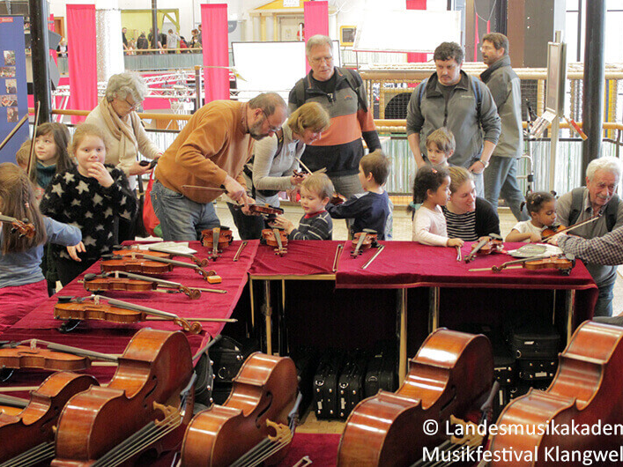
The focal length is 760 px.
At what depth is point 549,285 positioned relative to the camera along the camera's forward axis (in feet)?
10.2

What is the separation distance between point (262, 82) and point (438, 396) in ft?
27.6

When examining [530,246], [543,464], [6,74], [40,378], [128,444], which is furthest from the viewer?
[6,74]

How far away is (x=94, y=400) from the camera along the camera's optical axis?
4.42ft

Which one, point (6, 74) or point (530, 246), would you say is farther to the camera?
point (6, 74)

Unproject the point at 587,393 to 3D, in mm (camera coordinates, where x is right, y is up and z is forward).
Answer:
(470, -273, 1290)

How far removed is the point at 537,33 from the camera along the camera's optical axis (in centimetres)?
1033

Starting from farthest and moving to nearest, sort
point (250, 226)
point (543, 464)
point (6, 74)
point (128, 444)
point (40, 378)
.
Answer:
point (6, 74)
point (250, 226)
point (40, 378)
point (128, 444)
point (543, 464)

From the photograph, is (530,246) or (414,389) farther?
(530,246)

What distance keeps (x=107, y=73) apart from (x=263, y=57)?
1.96 metres

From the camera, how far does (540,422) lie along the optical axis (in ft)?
3.93

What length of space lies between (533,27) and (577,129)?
579cm

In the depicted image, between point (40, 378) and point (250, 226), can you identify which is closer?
point (40, 378)

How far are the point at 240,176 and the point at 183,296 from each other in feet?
4.56

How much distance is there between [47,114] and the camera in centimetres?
639

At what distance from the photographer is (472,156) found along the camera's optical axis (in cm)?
474

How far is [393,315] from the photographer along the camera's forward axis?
3.86 m

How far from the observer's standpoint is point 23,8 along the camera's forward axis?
11636 mm

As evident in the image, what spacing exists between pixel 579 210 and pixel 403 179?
3696mm

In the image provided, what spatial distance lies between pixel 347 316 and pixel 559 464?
269 centimetres

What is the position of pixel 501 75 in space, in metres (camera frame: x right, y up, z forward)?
(1.32, 1.09, 5.24)

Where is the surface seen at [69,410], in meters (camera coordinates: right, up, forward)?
(-0.43, -0.31, 1.34)

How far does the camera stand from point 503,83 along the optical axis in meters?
5.25
